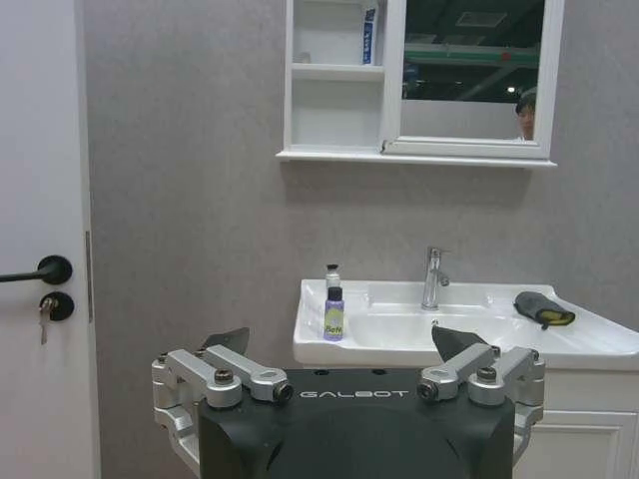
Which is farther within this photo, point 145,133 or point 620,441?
point 145,133

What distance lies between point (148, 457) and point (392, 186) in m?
1.23

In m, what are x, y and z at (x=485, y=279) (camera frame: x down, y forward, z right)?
(0.113, 1.253, 0.526)

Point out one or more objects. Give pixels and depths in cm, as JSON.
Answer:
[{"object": "white pump bottle", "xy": [331, 273], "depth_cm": 105.3}, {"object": "dark cap", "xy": [335, 294], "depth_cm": 89.0}]

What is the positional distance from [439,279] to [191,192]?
78.6 cm

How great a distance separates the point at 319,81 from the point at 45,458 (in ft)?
3.66

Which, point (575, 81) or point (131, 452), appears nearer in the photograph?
point (575, 81)

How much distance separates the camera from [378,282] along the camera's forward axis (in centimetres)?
123.1

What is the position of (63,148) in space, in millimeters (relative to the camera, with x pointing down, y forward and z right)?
(-162, 647, -433)

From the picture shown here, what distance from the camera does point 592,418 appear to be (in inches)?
32.30

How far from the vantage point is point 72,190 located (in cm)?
65.7

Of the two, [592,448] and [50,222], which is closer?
[50,222]

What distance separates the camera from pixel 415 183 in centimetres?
121.0

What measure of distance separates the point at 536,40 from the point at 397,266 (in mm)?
750

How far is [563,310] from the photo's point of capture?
108.4cm

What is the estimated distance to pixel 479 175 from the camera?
120.9 centimetres

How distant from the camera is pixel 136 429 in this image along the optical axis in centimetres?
130.9

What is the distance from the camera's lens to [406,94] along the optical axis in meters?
1.10
